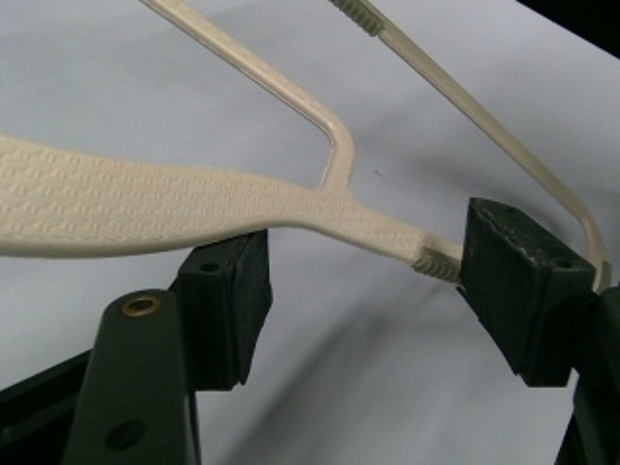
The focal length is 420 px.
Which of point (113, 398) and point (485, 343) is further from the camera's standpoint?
point (485, 343)

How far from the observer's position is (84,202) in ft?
0.241

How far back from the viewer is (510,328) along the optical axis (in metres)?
0.082

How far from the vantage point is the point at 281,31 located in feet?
0.814

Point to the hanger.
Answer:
[123, 208]

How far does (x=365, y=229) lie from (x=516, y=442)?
0.104m

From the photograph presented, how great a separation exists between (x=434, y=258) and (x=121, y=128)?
0.471 ft

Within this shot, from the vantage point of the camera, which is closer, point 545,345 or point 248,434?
point 545,345

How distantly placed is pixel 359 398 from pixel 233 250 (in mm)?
83

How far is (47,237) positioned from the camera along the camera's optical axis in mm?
69

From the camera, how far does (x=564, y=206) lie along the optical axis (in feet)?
0.691

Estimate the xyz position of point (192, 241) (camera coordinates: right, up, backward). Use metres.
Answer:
(-0.022, -0.002, -0.083)

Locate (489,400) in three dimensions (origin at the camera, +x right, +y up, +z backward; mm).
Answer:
(66, -61, -149)

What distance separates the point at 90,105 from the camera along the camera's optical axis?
7.30 inches

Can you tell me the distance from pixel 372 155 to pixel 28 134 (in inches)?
5.70

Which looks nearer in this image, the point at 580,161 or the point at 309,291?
the point at 309,291

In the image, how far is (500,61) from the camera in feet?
0.956

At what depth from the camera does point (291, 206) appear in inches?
3.72
